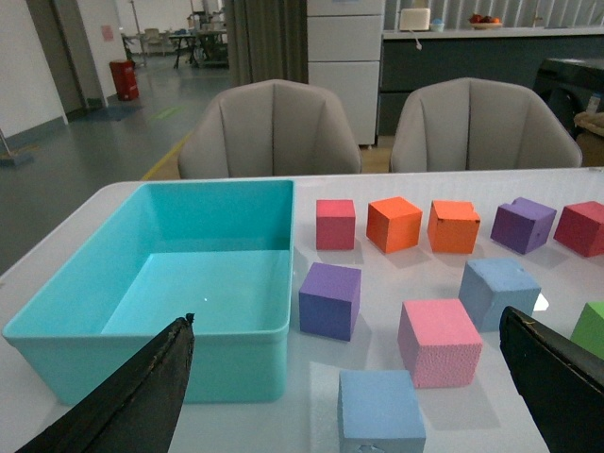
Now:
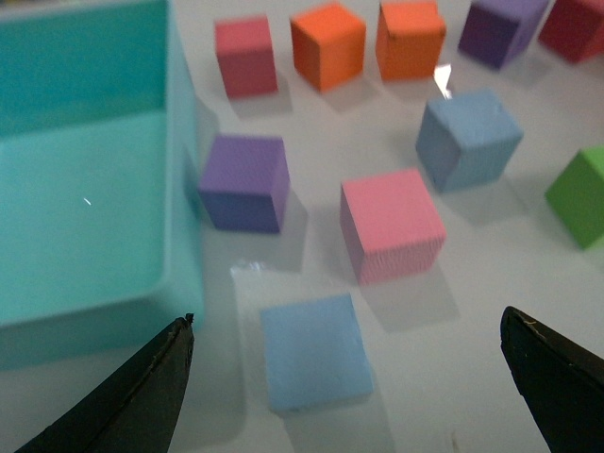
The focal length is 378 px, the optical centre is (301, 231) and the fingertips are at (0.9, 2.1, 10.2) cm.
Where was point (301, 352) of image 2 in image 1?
[370, 401]
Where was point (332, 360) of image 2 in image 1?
[394, 411]
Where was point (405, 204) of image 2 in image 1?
[450, 319]
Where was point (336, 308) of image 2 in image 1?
[398, 377]
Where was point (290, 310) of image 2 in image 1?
[362, 374]
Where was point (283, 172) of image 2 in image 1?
[358, 293]
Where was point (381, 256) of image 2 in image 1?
[432, 351]
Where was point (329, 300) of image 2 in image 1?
[393, 372]
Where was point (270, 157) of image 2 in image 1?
[352, 279]
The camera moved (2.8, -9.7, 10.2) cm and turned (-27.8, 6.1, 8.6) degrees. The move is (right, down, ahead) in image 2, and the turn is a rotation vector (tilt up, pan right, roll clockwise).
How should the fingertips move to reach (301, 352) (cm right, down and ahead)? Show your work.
In image 1: (370, 401)
Lens distortion: small
Without the rotation = (370, 401) rotated by (27.8, -6.1, -8.6) degrees = (334, 199)
Disparity in y = 199 - 352 = -153 px
Pixels from centre = 199 - 231 = -32 px
Depth = (focal length · move down - pixels from centre · move ahead) / disparity = (378 · (-9.7) - (-32) · 10.2) / (-153) = (-3666.6 - (-326.4)) / (-153) = -3340.2 / (-153) = 21.8 cm
Right of the camera = (x - centre x) · depth / focal length = (301 - 301) · 21.8 / 378 = 0.0 cm
Down from the camera = (y - centre y) · depth / focal length = (352 - 231) · 21.8 / 378 = 7.0 cm
Offset = (right, down, depth) - fingertips = (0.0, 7.0, 21.8) - (0.9, 2.1, 10.2) = (-0.9, 4.9, 11.6) cm
If I closed now, would that point be between the fingertips? no
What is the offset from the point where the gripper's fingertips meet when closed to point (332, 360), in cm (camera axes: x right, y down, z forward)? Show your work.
In image 1: (394, 411)
Lens distortion: small
Without the rotation = (394, 411) rotated by (27.8, -6.1, -8.6) degrees = (355, 204)
Disparity in y = 204 - 360 = -156 px
Pixels from centre = 204 - 231 = -27 px
Depth = (focal length · move down - pixels from centre · move ahead) / disparity = (378 · (-9.7) - (-27) · 10.2) / (-156) = (-3666.6 - (-275.4)) / (-156) = -3391.2 / (-156) = 21.7 cm
Right of the camera = (x - centre x) · depth / focal length = (332 - 301) · 21.7 / 378 = 1.8 cm
Down from the camera = (y - centre y) · depth / focal length = (360 - 231) · 21.7 / 378 = 7.4 cm
Offset = (right, down, depth) - fingertips = (1.8, 7.4, 21.7) - (0.9, 2.1, 10.2) = (0.9, 5.3, 11.5) cm
If I closed now, would that point be between the fingertips? no
